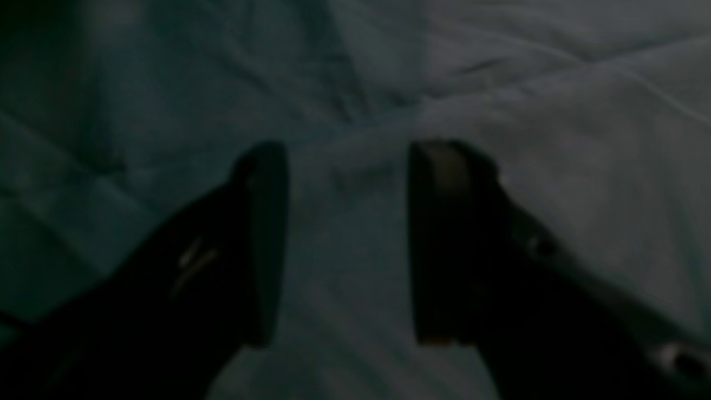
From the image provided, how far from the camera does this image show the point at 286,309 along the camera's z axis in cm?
21.4

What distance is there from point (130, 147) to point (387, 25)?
0.511 feet

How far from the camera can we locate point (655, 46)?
0.944ft

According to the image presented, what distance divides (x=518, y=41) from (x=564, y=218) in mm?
112

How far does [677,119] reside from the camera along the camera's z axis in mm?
269

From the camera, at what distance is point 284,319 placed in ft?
0.695

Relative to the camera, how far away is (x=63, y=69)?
0.826 ft

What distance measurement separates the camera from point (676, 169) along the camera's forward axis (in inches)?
10.05

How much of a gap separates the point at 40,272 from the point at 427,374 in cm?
18.0

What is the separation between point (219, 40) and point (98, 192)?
4.10 inches

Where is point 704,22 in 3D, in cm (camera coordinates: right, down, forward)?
(22.2, -11.3, 29.8)

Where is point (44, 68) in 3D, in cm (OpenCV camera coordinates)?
(-16.2, -6.8, 25.2)

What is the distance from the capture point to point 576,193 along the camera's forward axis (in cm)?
24.5

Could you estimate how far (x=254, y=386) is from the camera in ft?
0.659

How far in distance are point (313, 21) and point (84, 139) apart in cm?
13.7

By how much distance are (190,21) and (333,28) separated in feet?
0.262

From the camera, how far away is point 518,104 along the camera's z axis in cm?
26.4

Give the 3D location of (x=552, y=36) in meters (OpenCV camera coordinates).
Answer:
(0.119, -0.098, 0.285)
